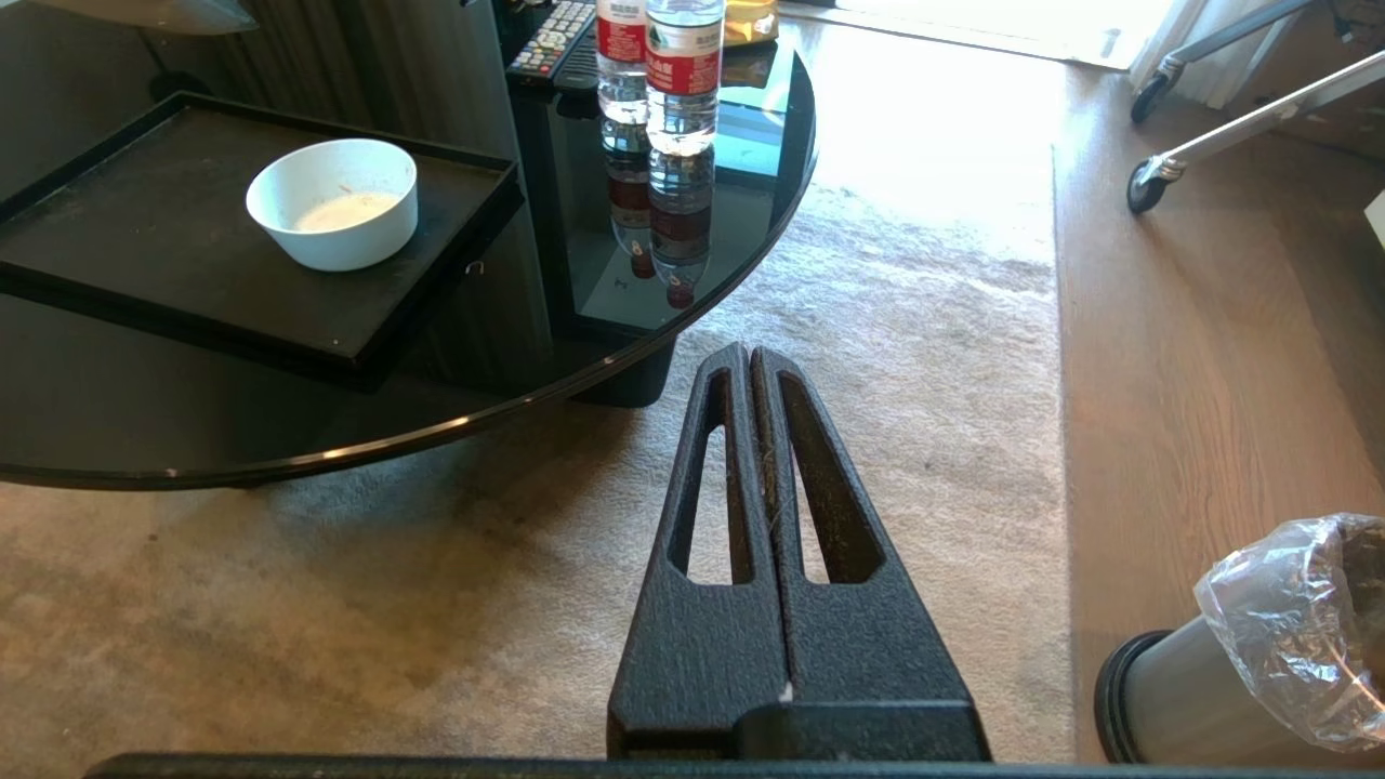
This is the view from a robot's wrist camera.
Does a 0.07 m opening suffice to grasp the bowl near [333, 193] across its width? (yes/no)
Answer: no
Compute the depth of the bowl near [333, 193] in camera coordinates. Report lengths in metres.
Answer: 0.567
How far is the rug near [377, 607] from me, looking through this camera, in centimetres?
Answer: 80.2
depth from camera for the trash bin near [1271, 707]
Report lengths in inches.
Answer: 19.8
